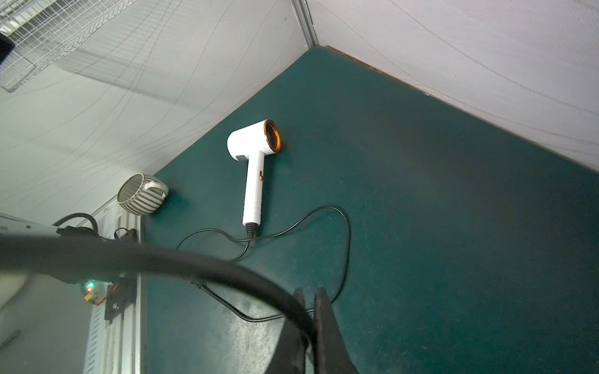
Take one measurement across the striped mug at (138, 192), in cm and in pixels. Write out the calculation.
True size ≈ 11.0 cm
Opposite edges: (124, 183), (159, 206)
Size in pixels = √((159 - 124)² + (206 - 183)²) = 42 px
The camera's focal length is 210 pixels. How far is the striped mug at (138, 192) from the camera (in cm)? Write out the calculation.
Distance = focal length · true size / size in pixels = 210 · 11.0 / 42 = 55.0 cm
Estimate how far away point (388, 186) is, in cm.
38.4
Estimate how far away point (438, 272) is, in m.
0.294
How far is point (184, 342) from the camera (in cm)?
37.1
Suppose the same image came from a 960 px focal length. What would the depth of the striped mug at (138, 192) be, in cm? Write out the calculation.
Distance = focal length · true size / size in pixels = 960 · 11.0 / 42 = 251.4 cm
